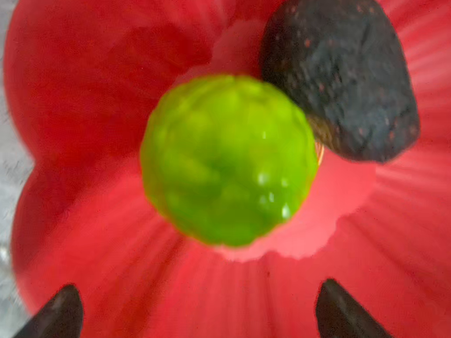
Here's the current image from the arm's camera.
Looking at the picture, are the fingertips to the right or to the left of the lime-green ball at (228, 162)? left
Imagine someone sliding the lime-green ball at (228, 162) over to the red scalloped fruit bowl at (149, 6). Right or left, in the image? left
